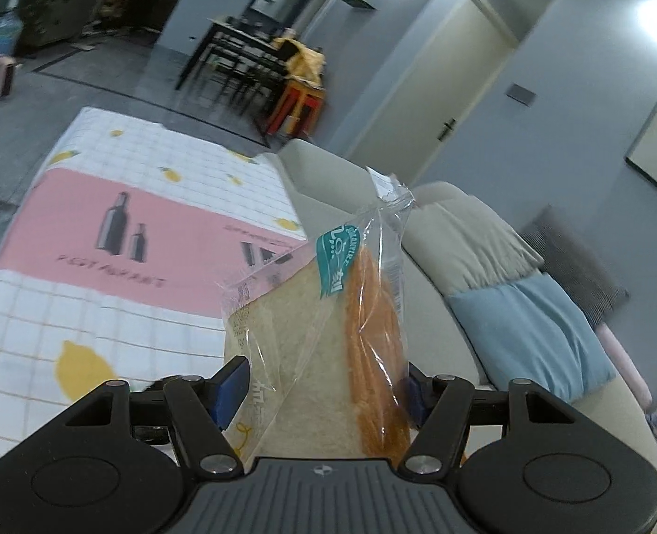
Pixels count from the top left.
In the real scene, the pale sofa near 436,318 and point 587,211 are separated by 0.83 m, point to point.
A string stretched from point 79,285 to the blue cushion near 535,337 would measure 0.99 m.
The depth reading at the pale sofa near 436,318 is 0.87 m.
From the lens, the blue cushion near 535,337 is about 0.80 m away.
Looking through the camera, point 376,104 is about 2.50 m away.
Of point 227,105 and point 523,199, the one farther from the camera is point 227,105.
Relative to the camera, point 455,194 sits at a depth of 1.36 m.
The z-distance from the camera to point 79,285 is 0.36 m.
